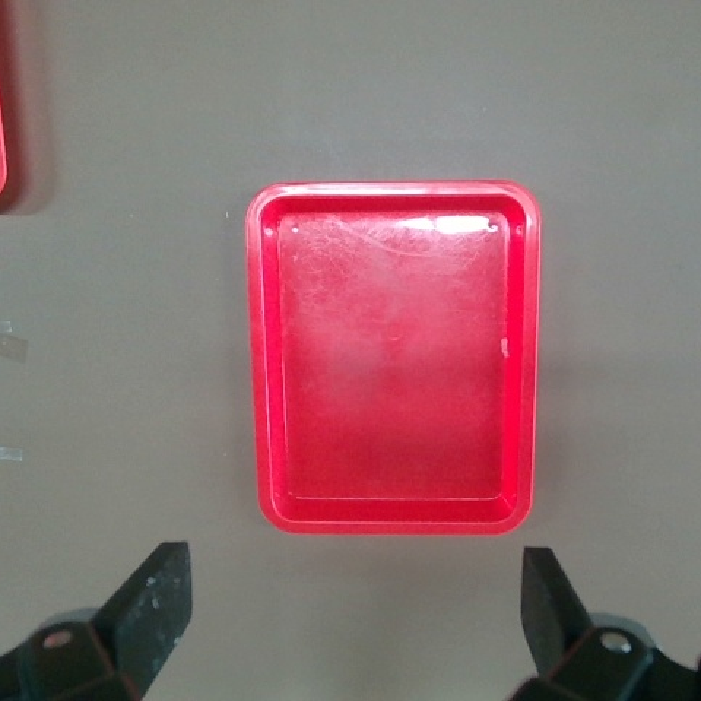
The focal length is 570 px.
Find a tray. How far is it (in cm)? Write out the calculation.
Location: (393, 291)
Opposite edges: (393, 183), (393, 532)
Span in pixels = 532 - 183 = 349 px
Physical span ≈ 33.2 cm
Depth = focal length × physical span / span in pixels = 570 × 33.2 / 349 = 54.2 cm
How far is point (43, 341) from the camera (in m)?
0.565
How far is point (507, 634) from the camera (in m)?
0.602
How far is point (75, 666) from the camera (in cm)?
9.8
